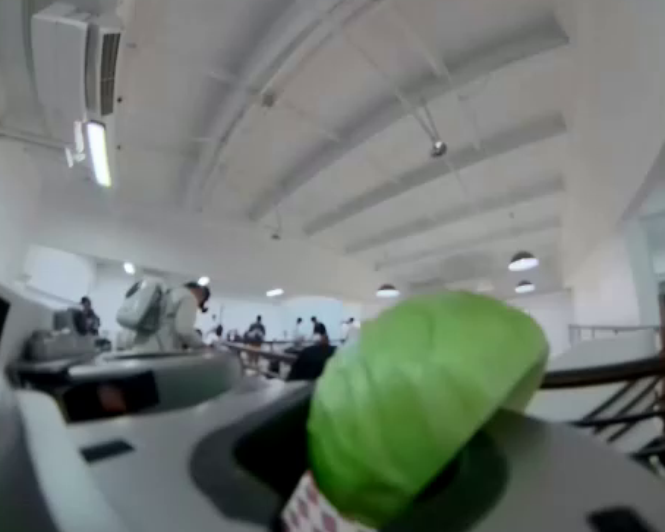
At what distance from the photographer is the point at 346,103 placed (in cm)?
221.2

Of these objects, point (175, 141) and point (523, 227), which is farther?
point (523, 227)

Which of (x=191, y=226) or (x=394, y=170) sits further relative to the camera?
(x=191, y=226)

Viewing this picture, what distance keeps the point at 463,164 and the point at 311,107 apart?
2270 mm

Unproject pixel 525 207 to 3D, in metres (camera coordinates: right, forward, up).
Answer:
(3.661, 3.293, 1.178)

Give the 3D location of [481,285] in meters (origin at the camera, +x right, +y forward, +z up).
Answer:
(4.349, 5.628, -0.527)

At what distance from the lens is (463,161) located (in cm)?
279.6

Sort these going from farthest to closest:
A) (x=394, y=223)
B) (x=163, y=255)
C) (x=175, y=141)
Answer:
(x=394, y=223) > (x=163, y=255) > (x=175, y=141)

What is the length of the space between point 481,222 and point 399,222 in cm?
178.2

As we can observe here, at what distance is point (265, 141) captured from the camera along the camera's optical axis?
2684 mm

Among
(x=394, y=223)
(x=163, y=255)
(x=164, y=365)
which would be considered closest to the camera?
(x=164, y=365)

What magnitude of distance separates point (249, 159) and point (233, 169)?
0.346 meters

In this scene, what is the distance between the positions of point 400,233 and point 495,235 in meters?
2.240

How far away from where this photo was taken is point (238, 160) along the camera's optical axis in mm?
2947

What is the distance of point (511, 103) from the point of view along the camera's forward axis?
1.793 meters

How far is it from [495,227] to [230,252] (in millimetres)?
5770

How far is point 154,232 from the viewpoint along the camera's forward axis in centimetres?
355.8

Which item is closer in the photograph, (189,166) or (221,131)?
(221,131)

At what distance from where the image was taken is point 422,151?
114.72 inches

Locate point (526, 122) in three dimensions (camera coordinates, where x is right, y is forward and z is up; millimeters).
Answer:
(2477, 1972, 1924)

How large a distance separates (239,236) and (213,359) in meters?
4.791

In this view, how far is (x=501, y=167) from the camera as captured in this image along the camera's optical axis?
2.753 m

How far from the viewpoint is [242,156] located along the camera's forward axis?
9.420 feet
